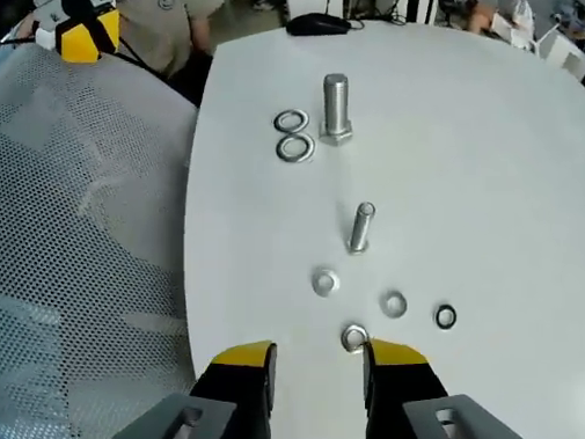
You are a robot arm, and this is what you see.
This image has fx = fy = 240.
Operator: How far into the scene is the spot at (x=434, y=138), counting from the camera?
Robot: 20.9 cm.
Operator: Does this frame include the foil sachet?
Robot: No.
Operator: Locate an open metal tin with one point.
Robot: I can't find the open metal tin in this picture.
